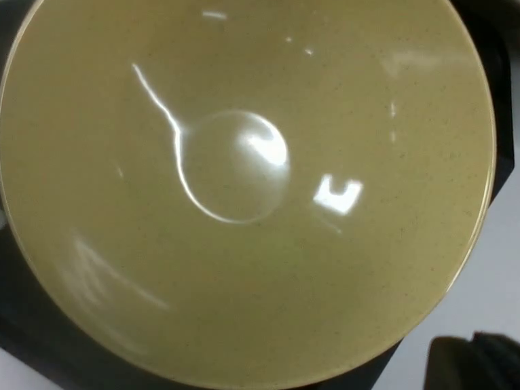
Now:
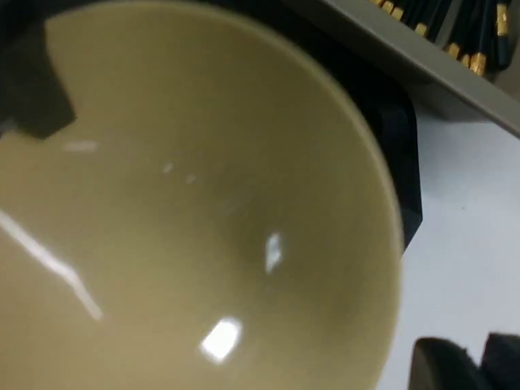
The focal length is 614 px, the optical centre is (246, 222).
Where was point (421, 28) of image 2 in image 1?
out of view
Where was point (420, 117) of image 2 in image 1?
[514, 64]
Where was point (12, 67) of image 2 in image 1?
moved
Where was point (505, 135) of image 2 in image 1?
out of view
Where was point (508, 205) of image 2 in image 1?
out of view
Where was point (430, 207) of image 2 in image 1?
out of view
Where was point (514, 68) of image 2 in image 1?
out of view
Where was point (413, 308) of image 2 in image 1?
[498, 261]
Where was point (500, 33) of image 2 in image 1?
out of view
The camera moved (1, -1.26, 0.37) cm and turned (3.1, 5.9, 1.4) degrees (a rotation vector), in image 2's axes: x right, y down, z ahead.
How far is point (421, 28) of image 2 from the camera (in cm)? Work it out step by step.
Same point in image 1: out of view, so can't triangulate
Depth ≈ 37.9 cm
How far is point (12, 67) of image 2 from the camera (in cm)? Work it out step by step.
Same point in image 1: it moved, so can't triangulate
Depth ≈ 25.3 cm
